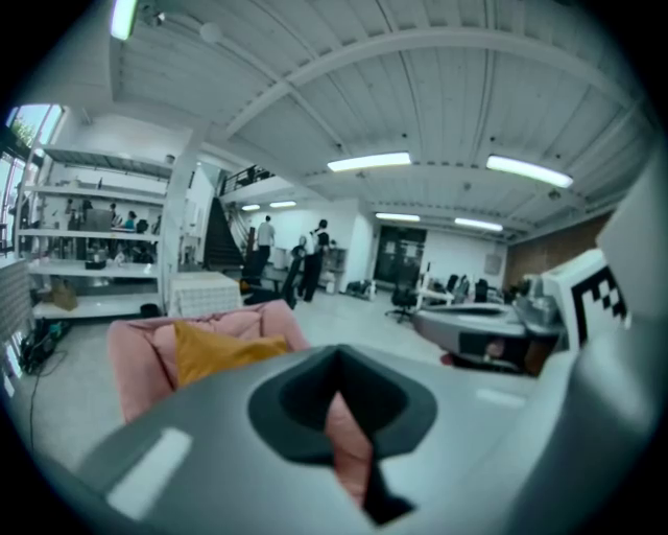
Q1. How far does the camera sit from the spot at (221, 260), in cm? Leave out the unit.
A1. 389.6

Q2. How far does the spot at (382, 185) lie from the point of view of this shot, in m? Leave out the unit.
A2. 3.274

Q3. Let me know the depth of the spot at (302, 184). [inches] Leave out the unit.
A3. 131.3

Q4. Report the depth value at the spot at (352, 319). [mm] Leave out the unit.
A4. 2685

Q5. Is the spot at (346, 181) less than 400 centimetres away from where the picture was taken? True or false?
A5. True.

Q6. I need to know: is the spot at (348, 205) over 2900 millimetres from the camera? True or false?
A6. True.

